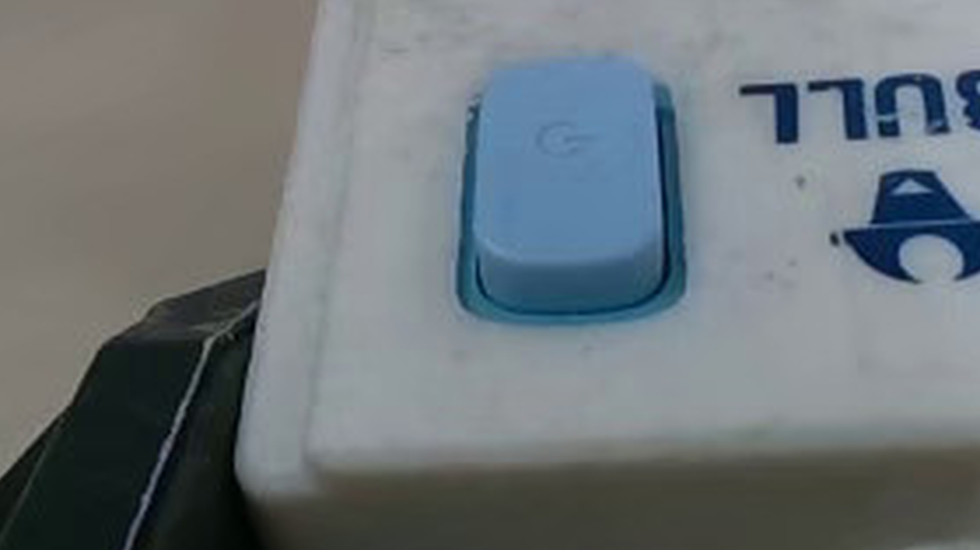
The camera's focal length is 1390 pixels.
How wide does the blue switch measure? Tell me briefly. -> The blue switch is roughly 1.0cm across.
